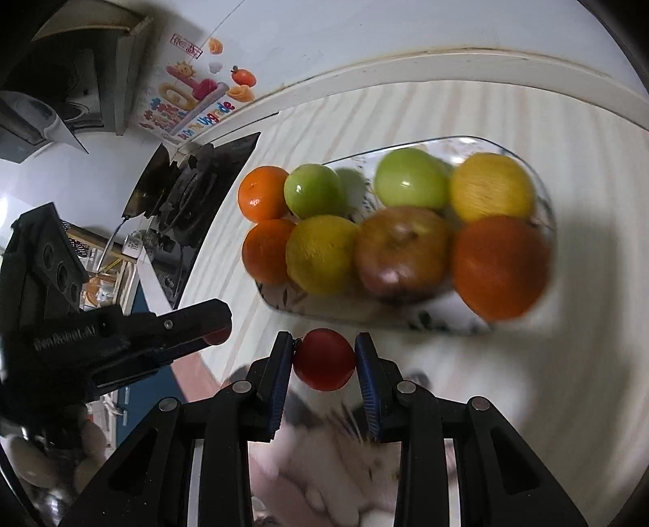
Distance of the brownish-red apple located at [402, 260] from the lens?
13.0 centimetres
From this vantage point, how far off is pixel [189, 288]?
42.1 centimetres
